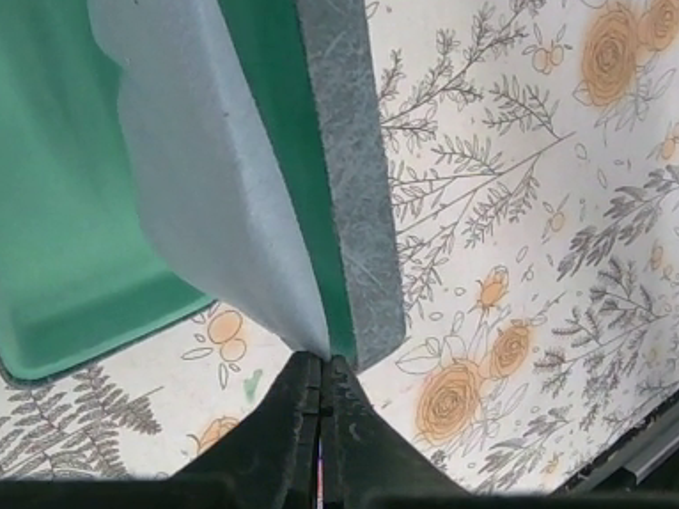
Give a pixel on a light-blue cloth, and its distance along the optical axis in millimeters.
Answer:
(201, 112), 124 millimeters

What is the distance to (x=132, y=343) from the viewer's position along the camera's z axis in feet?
0.699

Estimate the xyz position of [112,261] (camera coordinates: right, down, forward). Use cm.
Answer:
(-6.6, 0.2, 20.0)

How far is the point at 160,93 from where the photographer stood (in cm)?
13.0

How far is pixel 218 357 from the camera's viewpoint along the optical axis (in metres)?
0.235

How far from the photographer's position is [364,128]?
0.454 ft

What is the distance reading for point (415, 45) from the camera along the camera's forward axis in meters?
0.249

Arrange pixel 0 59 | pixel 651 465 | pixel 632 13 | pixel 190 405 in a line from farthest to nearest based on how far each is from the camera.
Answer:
1. pixel 651 465
2. pixel 632 13
3. pixel 190 405
4. pixel 0 59

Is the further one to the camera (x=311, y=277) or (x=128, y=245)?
(x=128, y=245)

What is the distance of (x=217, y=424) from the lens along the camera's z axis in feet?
0.796

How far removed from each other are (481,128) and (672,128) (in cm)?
14.4

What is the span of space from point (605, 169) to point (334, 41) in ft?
0.809

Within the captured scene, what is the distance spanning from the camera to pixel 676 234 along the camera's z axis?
39.6cm

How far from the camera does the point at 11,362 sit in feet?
0.605

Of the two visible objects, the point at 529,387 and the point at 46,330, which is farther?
the point at 529,387

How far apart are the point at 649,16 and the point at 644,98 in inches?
1.49

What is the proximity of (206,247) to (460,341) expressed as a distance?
19.0 cm

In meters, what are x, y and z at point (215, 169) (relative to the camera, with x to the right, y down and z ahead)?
(-0.023, -0.016, 0.128)
